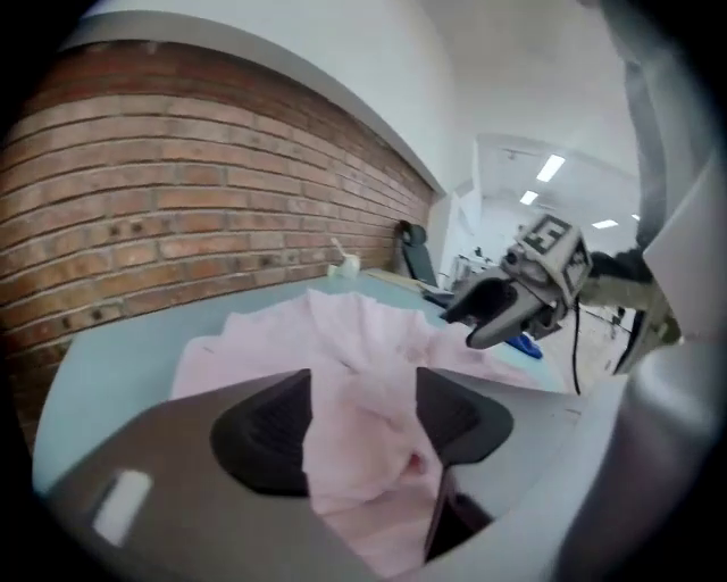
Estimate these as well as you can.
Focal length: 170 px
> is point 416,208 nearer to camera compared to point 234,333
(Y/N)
N
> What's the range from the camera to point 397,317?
About 436 mm
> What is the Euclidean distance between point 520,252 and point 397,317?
About 313 mm
